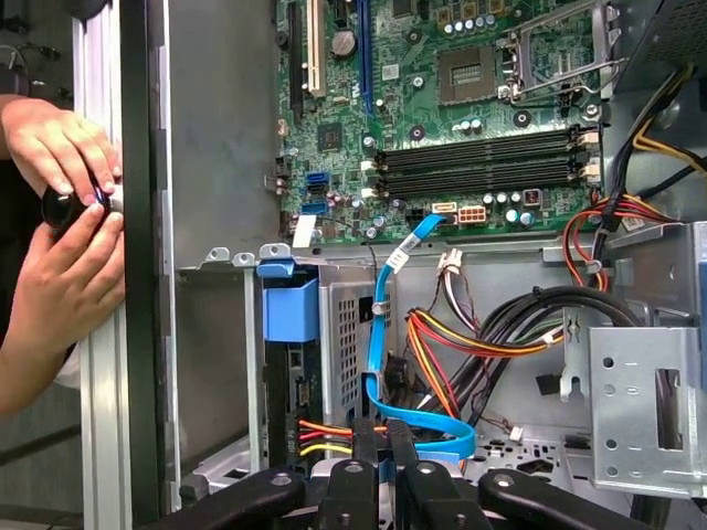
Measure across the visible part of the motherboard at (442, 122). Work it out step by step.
Real size ≈ 24.8 cm
Endpoints: (278, 122), (599, 122)
Apparent size = 599 − 278 = 321 px
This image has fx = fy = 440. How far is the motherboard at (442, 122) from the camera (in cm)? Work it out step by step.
Depth = focal length × real size / apparent size = 440 × 24.8 / 321 = 34.0 cm
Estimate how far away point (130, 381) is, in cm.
23.2
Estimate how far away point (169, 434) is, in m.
0.230
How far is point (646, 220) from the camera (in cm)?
25.7
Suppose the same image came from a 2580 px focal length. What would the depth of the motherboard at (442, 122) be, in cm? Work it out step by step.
Depth = focal length × real size / apparent size = 2580 × 24.8 / 321 = 199.3 cm
